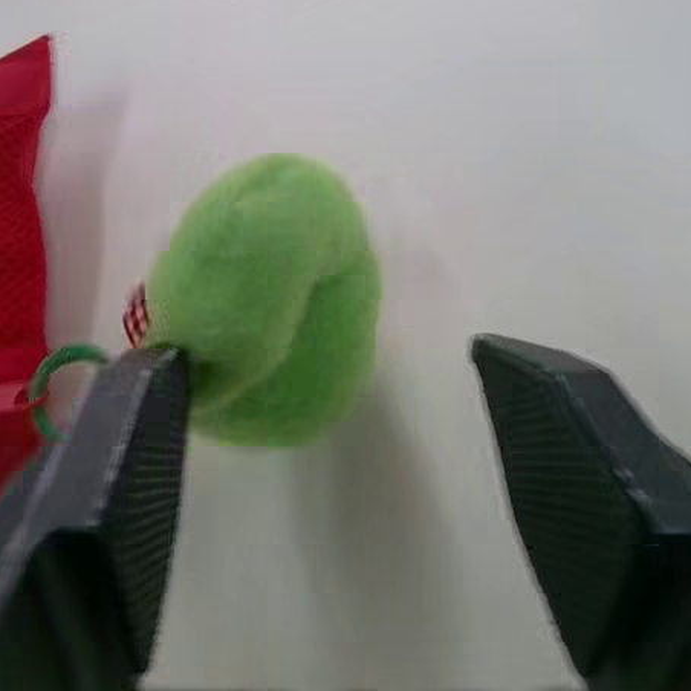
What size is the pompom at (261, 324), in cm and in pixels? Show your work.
True size ≈ 5.7 cm
Opposite edges: (256, 445), (270, 155)
Size in pixels = √((270 - 256)² + (445 - 155)²) = 290 px
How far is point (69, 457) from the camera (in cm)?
6.4
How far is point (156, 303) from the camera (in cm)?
10.5
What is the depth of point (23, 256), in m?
0.185
